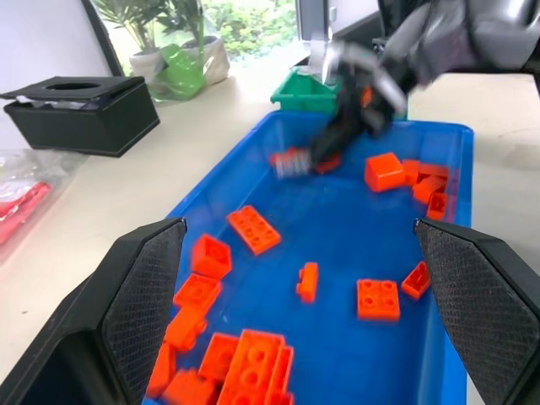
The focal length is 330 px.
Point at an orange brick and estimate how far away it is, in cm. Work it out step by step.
Pixel: (377, 295)
Edges: (358, 300), (397, 300)
Size in pixels = 397 - 358 = 39 px
Real size ≈ 2.8 cm
Depth = focal length * real size / size in pixels = 330 * 2.8 / 39 = 23.7 cm
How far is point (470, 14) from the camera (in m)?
0.251
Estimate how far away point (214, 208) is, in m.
0.327
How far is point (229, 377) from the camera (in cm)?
19.8
